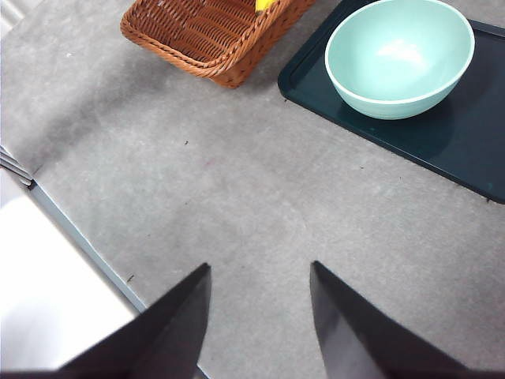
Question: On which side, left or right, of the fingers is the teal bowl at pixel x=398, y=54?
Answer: Measured against the claw, the teal bowl at pixel x=398, y=54 lies right.

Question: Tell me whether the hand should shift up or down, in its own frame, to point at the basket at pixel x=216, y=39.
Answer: For pointing at the basket at pixel x=216, y=39, the required vertical shift in the gripper's own frame is up.

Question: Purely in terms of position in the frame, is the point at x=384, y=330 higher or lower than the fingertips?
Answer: The point at x=384, y=330 is lower in the frame.

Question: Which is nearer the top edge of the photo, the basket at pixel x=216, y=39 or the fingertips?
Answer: The basket at pixel x=216, y=39 is closer to the top edge than the fingertips.

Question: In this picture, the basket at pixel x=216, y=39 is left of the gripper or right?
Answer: With the gripper as reference, the basket at pixel x=216, y=39 sits to the left.

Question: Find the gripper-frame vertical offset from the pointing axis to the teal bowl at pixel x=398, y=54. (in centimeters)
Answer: The up/down offset of the teal bowl at pixel x=398, y=54 from the tool axis, in the end effector's frame, is 6.7 cm up.

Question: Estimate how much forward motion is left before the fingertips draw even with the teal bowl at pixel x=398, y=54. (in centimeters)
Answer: The gripper's remaining advance to be level with the teal bowl at pixel x=398, y=54 is 27.9 cm.

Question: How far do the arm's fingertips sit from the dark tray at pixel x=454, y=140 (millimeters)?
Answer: The dark tray at pixel x=454, y=140 is located 268 mm from the end effector's fingertips.

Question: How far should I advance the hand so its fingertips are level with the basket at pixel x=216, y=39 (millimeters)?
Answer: The approach depth from the fingertips to the basket at pixel x=216, y=39 is about 391 mm.

